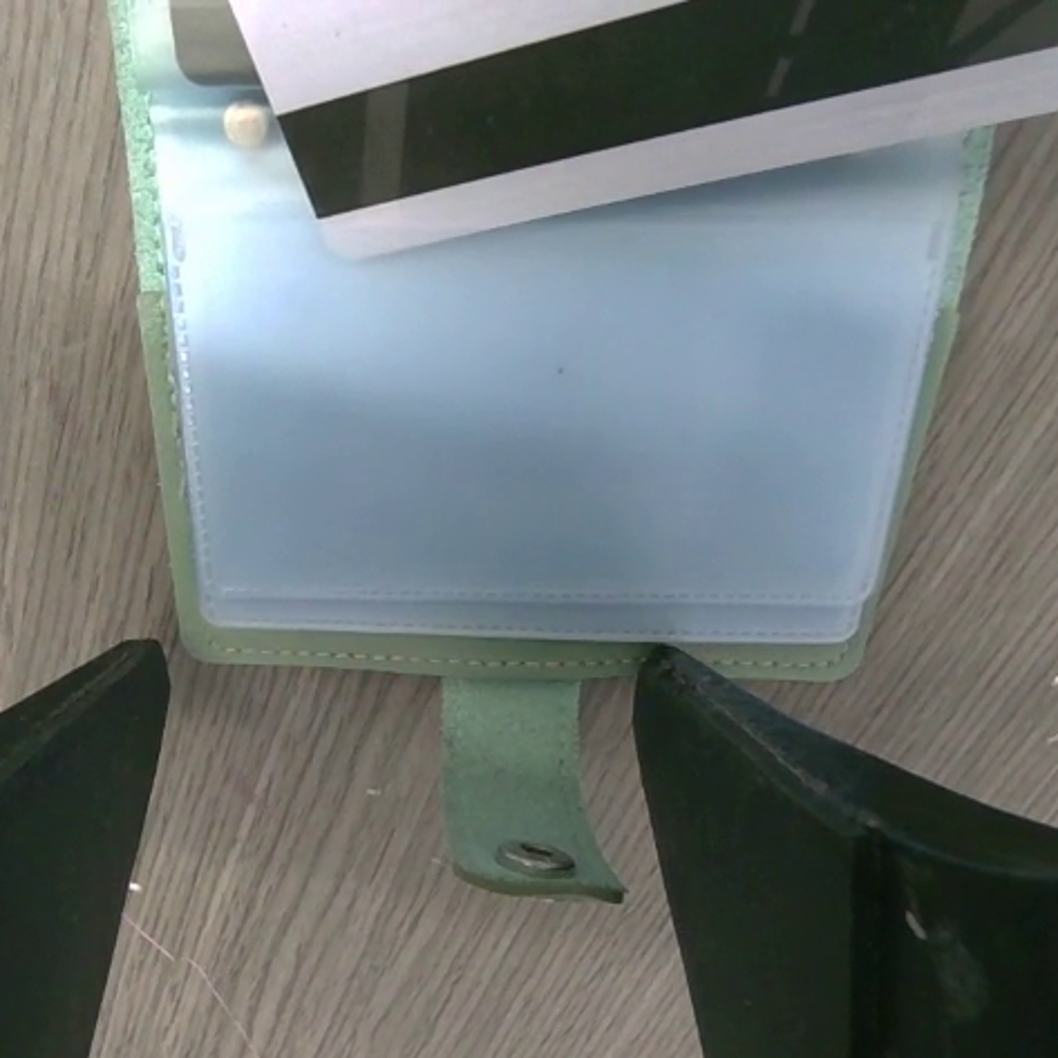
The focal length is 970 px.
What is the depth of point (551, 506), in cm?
13.5
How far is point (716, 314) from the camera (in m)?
0.121
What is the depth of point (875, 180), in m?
0.113
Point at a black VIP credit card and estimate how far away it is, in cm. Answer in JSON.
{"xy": [479, 112], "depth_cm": 10.5}
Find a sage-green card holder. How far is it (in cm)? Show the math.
Location: (544, 437)
Edges: (154, 417), (890, 533)
Size in the image = √((890 - 154)² + (533 - 417)²) = 745 px
True size ≈ 10.1 cm
Distance = focal length · true size / size in the image = 970 · 10.1 / 745 = 13.2 cm
